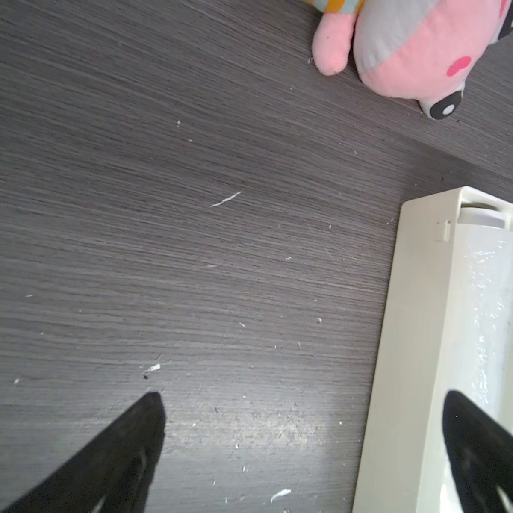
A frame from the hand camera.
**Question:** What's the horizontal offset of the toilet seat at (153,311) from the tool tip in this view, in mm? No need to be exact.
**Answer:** I can't find the toilet seat in this picture.

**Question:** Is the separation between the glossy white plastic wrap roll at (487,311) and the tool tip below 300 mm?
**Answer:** yes

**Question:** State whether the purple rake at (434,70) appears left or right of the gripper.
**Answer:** No purple rake in view, so I can't say.

